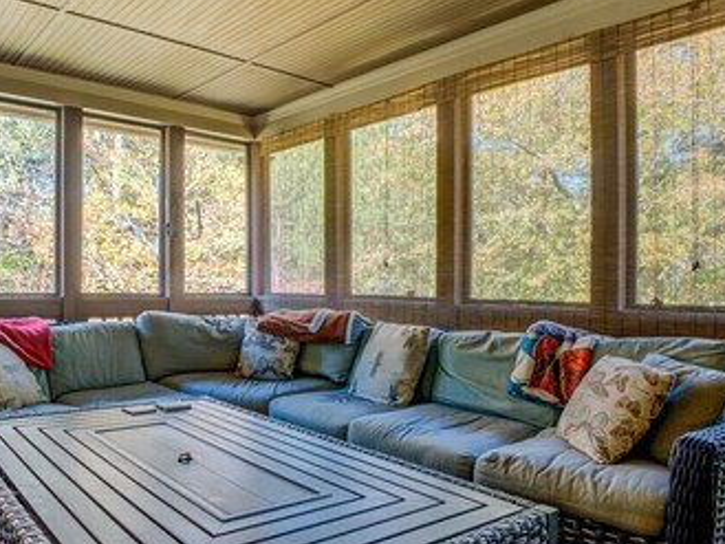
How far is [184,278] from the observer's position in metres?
5.17

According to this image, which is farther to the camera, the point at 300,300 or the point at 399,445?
the point at 300,300

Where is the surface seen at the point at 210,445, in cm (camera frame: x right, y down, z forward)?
(-51, 57, 195)

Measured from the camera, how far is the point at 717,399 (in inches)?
96.1

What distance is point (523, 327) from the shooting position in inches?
147

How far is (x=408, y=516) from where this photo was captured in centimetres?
140

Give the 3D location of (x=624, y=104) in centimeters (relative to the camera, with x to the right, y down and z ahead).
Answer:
(132, -86, 340)

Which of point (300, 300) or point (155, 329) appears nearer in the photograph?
point (155, 329)

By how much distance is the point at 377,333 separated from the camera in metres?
3.82

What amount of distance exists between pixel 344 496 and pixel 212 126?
14.8 feet

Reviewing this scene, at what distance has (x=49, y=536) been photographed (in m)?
1.19

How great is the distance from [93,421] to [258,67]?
3.12 metres

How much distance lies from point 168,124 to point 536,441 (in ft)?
13.0

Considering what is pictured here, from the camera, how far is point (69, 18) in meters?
3.53

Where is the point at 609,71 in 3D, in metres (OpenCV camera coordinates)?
(1.27, -1.06, 3.45)

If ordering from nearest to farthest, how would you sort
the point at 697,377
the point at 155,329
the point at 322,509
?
the point at 322,509 → the point at 697,377 → the point at 155,329

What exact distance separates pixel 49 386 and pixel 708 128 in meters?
3.71

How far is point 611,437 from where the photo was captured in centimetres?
241

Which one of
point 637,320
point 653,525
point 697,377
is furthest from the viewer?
point 637,320

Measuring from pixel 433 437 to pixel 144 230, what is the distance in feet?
10.8

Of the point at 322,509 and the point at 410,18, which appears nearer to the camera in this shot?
the point at 322,509

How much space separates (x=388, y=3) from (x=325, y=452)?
2.72 meters

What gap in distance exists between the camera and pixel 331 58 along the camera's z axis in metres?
4.43
